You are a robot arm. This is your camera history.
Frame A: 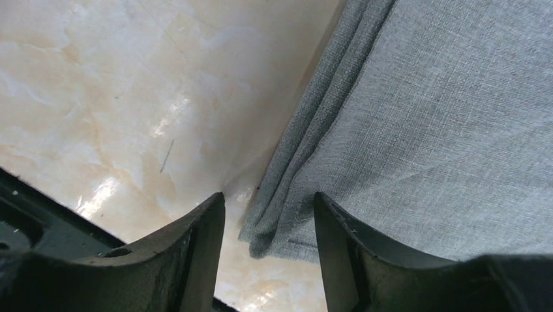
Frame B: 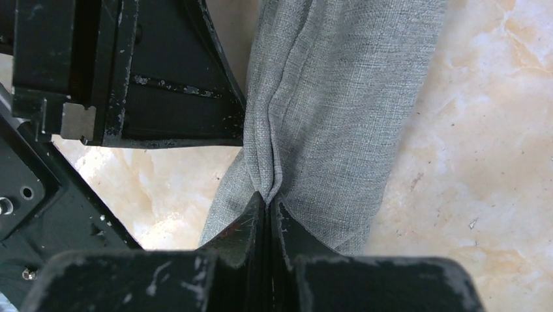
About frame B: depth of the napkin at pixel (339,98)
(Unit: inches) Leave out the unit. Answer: 5.4
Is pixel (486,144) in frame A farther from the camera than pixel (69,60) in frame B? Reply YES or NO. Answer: YES
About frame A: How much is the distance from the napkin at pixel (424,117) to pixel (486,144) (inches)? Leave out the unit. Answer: 1.7
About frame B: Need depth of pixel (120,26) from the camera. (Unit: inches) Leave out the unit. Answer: 3.1
